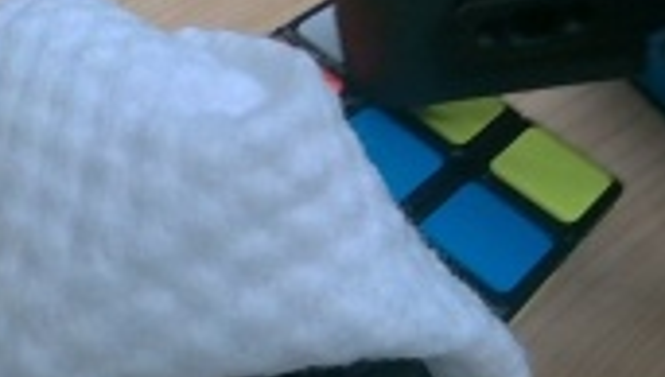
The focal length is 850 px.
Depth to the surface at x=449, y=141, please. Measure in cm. ~13 centimeters
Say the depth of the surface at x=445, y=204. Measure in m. ~0.12 meters
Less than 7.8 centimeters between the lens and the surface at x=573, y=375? nope
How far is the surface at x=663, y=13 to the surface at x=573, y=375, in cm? ~9 centimeters
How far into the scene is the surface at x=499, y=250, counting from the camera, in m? ~0.12 meters
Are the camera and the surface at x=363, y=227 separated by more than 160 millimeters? nope
